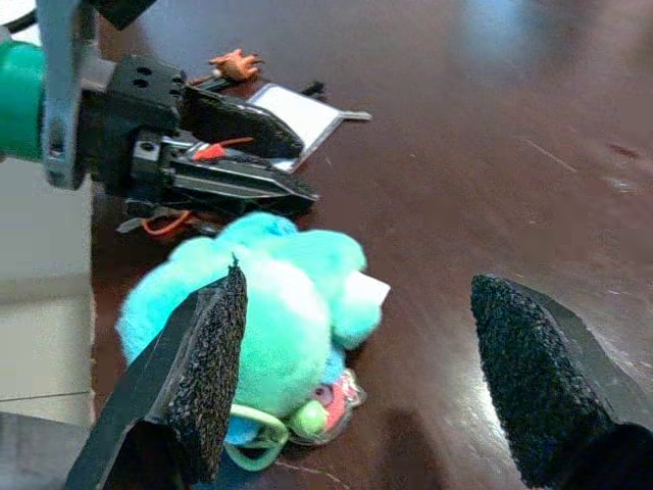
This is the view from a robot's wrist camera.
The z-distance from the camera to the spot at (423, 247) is 0.190m.
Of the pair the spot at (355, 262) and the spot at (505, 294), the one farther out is the spot at (355, 262).
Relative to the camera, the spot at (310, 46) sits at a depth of 0.324m.
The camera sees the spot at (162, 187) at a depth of 0.174m.
